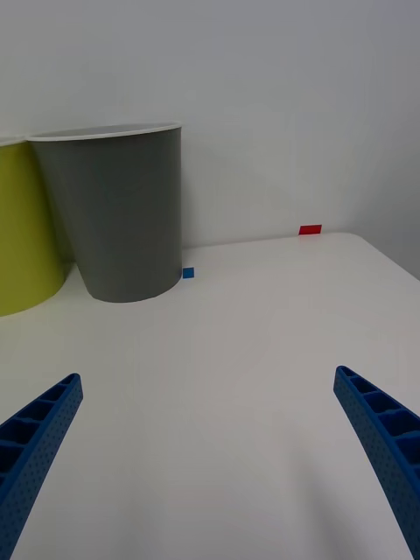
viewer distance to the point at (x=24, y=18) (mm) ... 498
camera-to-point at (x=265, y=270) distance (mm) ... 566
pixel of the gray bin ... (x=118, y=214)
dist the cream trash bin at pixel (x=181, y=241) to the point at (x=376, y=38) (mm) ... Can't see any cream trash bin.
